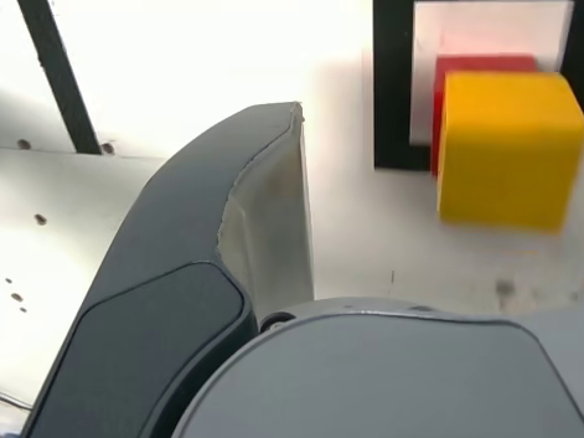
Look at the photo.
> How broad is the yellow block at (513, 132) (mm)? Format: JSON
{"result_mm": 40}
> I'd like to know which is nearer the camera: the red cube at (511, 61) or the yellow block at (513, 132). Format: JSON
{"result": "yellow block"}
